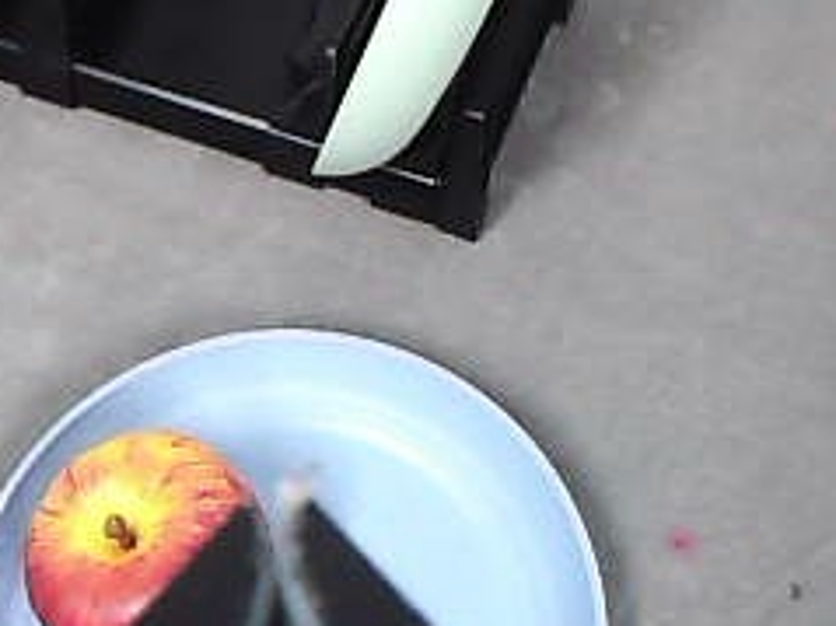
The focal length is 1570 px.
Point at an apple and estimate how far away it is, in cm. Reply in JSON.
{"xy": [127, 515], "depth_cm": 46.6}
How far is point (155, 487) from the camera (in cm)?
46.8
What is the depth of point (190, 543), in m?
0.459
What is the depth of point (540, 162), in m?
0.586
